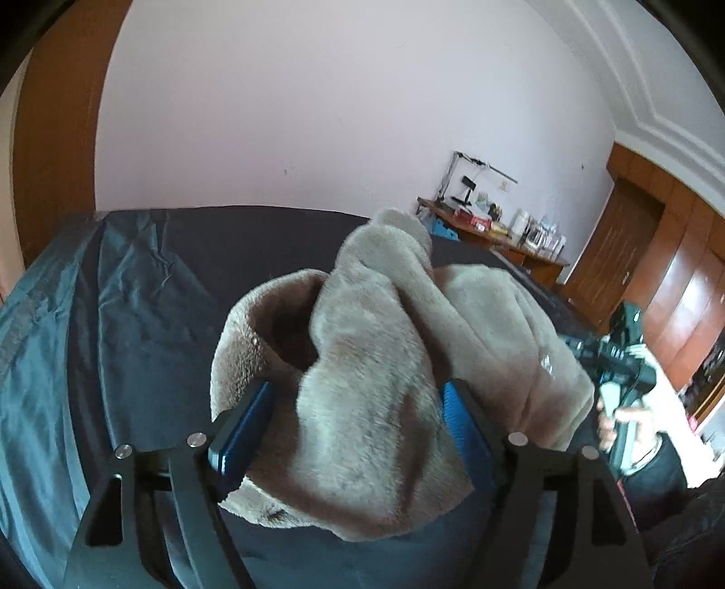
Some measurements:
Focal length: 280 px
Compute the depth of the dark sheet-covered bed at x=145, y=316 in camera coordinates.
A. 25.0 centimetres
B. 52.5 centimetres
A
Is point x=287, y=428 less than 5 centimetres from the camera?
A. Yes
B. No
B
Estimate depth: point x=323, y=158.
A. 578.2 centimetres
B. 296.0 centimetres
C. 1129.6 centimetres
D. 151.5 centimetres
D
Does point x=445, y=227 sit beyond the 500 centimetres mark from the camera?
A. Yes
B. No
B
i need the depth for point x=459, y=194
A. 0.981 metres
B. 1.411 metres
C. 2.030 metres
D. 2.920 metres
C
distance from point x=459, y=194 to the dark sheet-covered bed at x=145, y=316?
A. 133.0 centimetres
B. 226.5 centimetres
B
